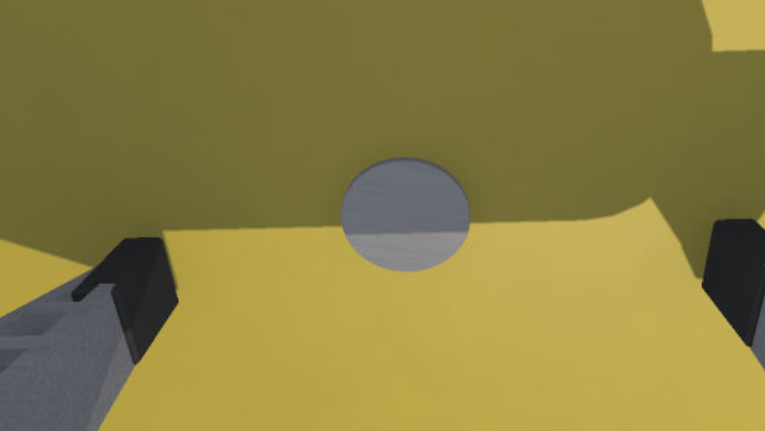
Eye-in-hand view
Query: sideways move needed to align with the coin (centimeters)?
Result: Left: 0.6 centimetres.
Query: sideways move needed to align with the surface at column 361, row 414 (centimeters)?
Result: Left: 1.8 centimetres.
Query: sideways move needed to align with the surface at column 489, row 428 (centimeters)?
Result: Right: 1.3 centimetres.
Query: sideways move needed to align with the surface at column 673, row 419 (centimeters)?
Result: Right: 5.9 centimetres.
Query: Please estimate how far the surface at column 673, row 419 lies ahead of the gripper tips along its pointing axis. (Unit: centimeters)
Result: 0.5 centimetres.
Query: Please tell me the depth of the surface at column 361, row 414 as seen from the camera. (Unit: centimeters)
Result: 14.2 centimetres.
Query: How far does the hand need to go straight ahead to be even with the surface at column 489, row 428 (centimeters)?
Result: 0.6 centimetres.
